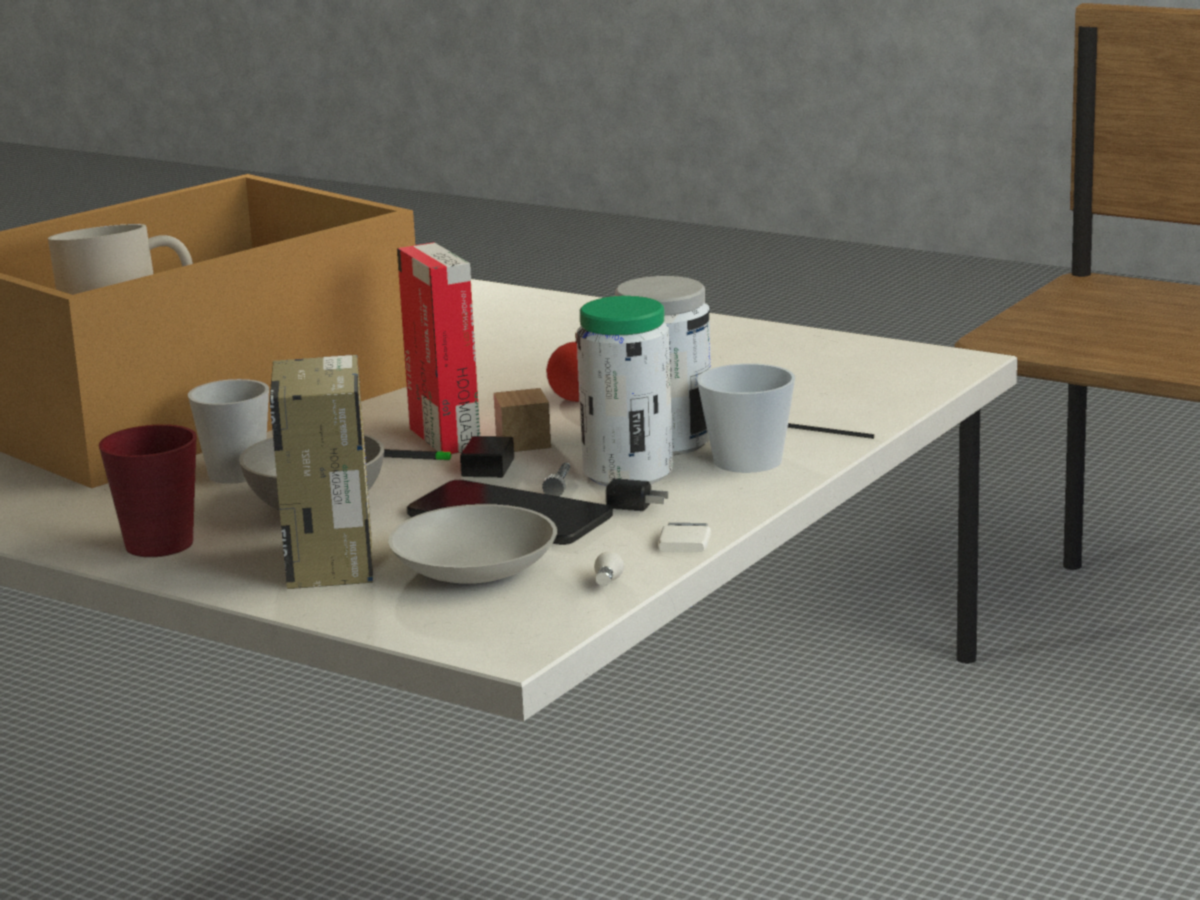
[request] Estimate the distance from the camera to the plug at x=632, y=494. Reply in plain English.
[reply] The plug at x=632, y=494 has a depth from the camera of 1.91 m.
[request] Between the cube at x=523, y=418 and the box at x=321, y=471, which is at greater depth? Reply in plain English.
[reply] Comparing the box at x=321, y=471 and the cube at x=523, y=418, the more distant object is the cube.
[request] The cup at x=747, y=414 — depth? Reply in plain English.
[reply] The depth of the cup at x=747, y=414 is 1.97 m.
